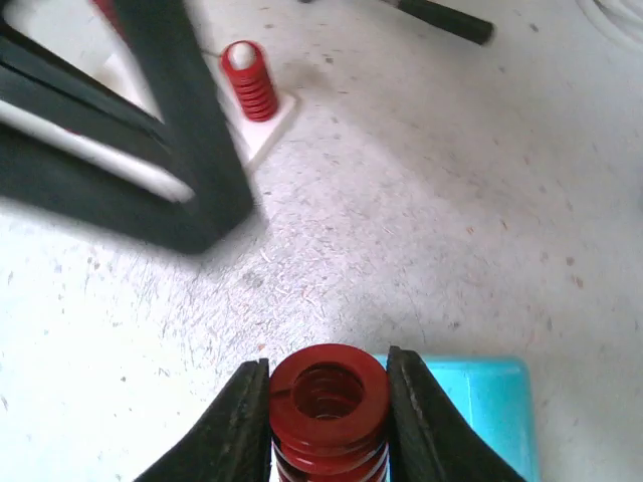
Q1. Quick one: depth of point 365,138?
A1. Around 29.7 centimetres.

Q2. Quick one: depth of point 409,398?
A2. Around 6.9 centimetres.

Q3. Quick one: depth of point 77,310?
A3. Around 27.4 centimetres.

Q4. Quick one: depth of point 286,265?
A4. Around 27.4 centimetres.

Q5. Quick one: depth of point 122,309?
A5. Around 27.2 centimetres.

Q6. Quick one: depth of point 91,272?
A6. Around 28.0 centimetres.

